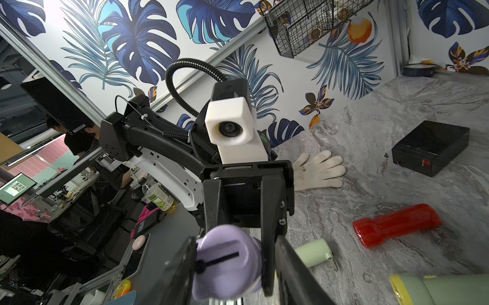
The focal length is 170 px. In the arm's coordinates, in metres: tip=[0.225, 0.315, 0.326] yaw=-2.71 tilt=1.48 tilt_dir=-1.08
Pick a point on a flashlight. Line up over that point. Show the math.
Flashlight: at (225, 261)
Where the gripper would land: (239, 248)
Offset right in the picture: about -0.010 m
Offset up in the picture: about -0.004 m
Picture right, in the arm's axes = (cos(yaw), sin(yaw)) = (cos(-2.71), sin(-2.71)) = (-0.908, -0.418)
Picture up, in the arm's axes = (-sin(yaw), cos(yaw)) = (0.418, -0.908)
Move = offset right * picture right + offset up * picture up = -0.010 * (-0.908, -0.418) + (-0.004) * (0.418, -0.908) = (0.007, 0.008) m
New position = tip + move = (0.225, 0.315) + (0.007, 0.008) = (0.232, 0.323) m
Length of the move = sqrt(0.007^2 + 0.008^2) = 0.011 m
Already lined up (within 0.02 m)? 0.011 < 0.02, so yes
